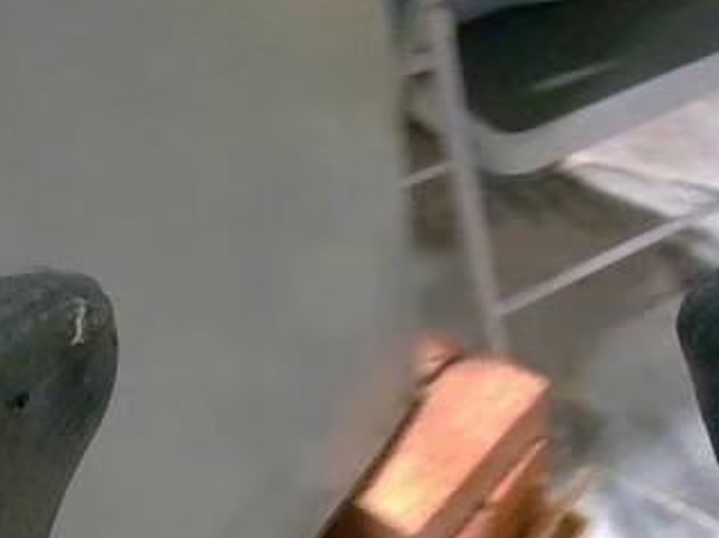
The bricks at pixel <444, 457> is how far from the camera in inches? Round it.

By my estimate, the bricks at pixel <444, 457> are 31 in from the camera.

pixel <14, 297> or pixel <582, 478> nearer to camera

Of pixel <582, 478> and pixel <14, 297>, the one nearer the lens is pixel <14, 297>.

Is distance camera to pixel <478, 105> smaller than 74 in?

Yes

